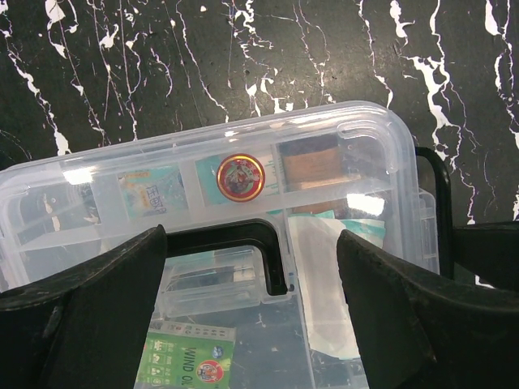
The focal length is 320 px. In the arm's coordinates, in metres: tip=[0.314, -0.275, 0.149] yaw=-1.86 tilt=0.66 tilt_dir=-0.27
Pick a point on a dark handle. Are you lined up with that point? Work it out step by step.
Dark handle: at (256, 232)
Spot straight below the gripper: (250, 235)
Error right in the picture ≈ 0.004 m
Error up in the picture ≈ 0.002 m
Picture right, in the arm's axes = (cos(yaw), sin(yaw)) = (cos(-1.86), sin(-1.86)) = (-0.285, -0.958)
Picture up, in the arm's axes = (-sin(yaw), cos(yaw)) = (0.958, -0.285)
Move = error right * picture right + error up * picture up = 0.004 * (-0.285, -0.958) + 0.002 * (0.958, -0.285) = (0.001, -0.004) m
Target = tip + move = (0.314, -0.275) + (0.001, -0.004) = (0.315, -0.279) m
Length of the move = sqrt(0.001^2 + (-0.004)^2) = 0.004 m
Lined up (within 0.02 m)? 0.004 < 0.02, so yes
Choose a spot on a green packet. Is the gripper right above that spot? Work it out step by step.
Green packet: at (184, 354)
Spot straight below the gripper: (250, 235)
Error right in the picture ≈ -0.036 m
Error up in the picture ≈ -0.071 m
Picture right, in the arm's axes = (cos(yaw), sin(yaw)) = (cos(-1.86), sin(-1.86)) = (-0.285, -0.958)
Picture up, in the arm's axes = (-sin(yaw), cos(yaw)) = (0.958, -0.285)
Move = error right * picture right + error up * picture up = -0.036 * (-0.285, -0.958) + (-0.071) * (0.958, -0.285) = (-0.058, 0.055) m
Target = tip + move = (0.314, -0.275) + (-0.058, 0.055) = (0.256, -0.220) m
Length of the move = sqrt((-0.058)^2 + 0.055^2) = 0.080 m
Lined up (within 0.02 m)? 0.080 >= 0.02, so no
